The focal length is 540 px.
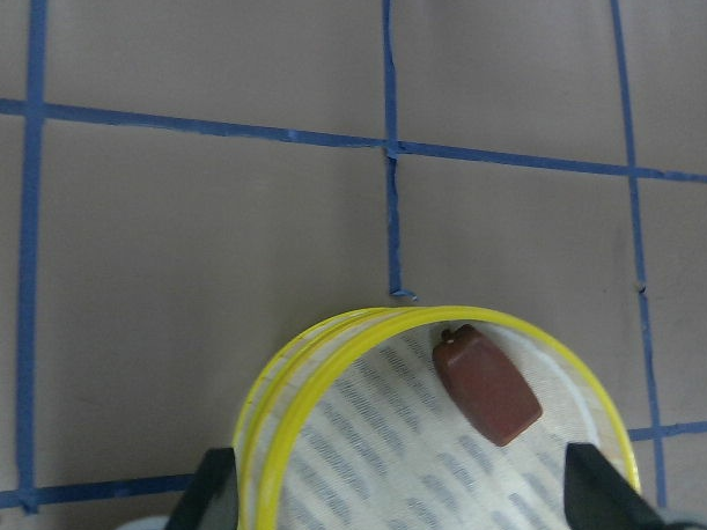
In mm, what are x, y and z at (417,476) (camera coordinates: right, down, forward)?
(36, 120, 304)

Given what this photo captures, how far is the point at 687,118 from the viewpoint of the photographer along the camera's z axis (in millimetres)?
529

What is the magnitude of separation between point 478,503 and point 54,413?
10.24 inches

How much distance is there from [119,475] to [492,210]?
0.333m

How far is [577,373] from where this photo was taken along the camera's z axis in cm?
31.2

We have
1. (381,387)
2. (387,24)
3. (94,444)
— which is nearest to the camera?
(381,387)

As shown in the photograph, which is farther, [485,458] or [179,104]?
[179,104]

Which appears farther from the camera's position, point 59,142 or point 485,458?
point 59,142

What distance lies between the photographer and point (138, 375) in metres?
0.344

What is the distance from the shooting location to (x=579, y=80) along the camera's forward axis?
489 millimetres

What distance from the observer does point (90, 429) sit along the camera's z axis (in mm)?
331

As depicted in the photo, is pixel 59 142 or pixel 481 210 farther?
pixel 481 210

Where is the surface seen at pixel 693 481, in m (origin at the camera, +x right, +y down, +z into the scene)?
(0.303, 0.194, 0.474)

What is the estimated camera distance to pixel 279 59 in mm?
399

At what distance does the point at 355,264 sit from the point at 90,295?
179 millimetres

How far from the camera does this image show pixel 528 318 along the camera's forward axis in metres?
0.441

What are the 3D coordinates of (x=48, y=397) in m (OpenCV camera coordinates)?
(-0.186, 0.081, 0.326)

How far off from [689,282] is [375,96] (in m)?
0.343

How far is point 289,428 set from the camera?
25.3 centimetres

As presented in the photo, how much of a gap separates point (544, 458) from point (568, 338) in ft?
0.492

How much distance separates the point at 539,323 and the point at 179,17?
36.1cm

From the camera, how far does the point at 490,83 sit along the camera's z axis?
45.7 cm

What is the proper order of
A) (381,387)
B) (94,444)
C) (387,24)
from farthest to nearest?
(387,24), (94,444), (381,387)
